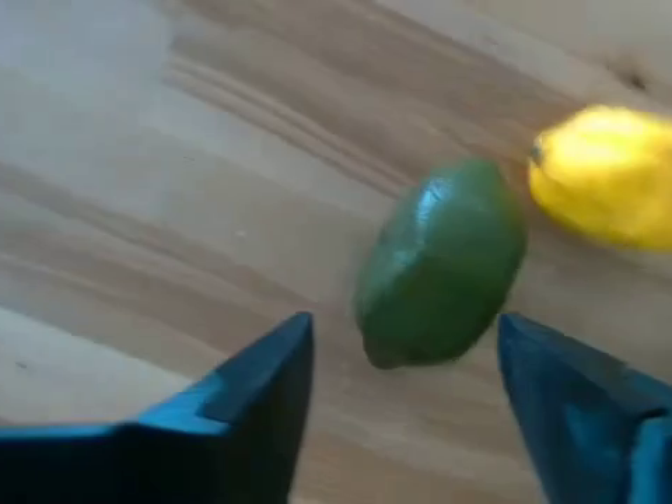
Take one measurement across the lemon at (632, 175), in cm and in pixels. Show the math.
Real span ≈ 4.4 cm
Edges: (618, 244), (646, 112)
Span in the image = √((646 − 618)² + (244 − 112)²) = 135 px
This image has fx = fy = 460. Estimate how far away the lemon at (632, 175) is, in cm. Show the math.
Depth = focal length × real span ÷ span in the image = 460 × 4.4 ÷ 135 = 15.0 cm
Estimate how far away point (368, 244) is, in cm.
17.9
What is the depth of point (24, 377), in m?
0.182
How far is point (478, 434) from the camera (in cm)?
19.2
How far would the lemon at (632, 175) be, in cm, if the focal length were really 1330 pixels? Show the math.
Depth = focal length × real span ÷ span in the image = 1330 × 4.4 ÷ 135 = 43.3 cm
